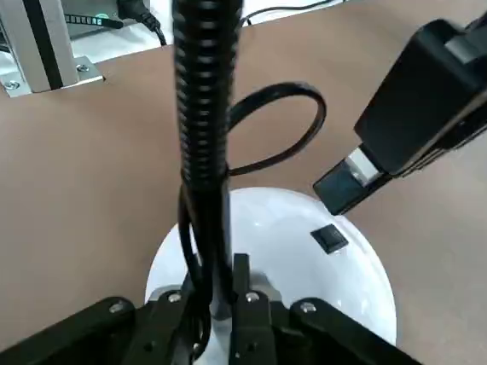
- In order to align with the switch at (330, 240), should the arm translate left or right?
- Right.
- So how far away from us is the switch at (330, 240) in this picture?
- Around 20.4cm.
